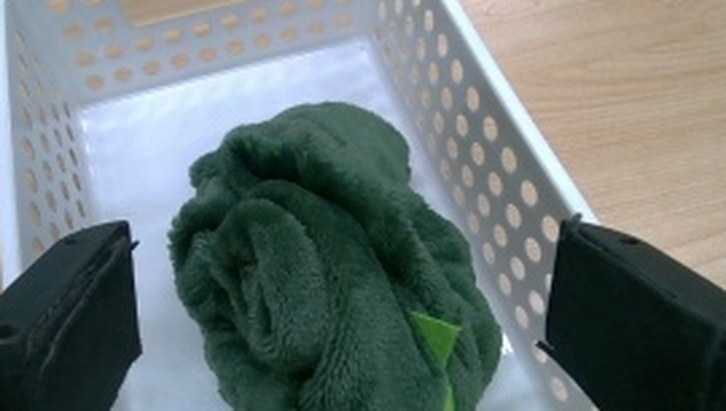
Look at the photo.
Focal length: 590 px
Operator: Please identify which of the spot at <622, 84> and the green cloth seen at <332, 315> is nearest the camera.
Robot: The green cloth seen at <332, 315>.
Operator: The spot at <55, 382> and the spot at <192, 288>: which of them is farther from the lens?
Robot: The spot at <192, 288>.
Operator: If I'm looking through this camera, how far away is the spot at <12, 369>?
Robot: Around 5.9 centimetres.
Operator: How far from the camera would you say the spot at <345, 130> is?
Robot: Around 22.7 centimetres.
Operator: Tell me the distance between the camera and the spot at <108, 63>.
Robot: Around 26.3 centimetres.
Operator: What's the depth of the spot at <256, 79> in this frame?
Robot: Around 29.3 centimetres.
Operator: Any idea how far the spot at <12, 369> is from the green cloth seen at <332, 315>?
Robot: Around 8.7 centimetres.
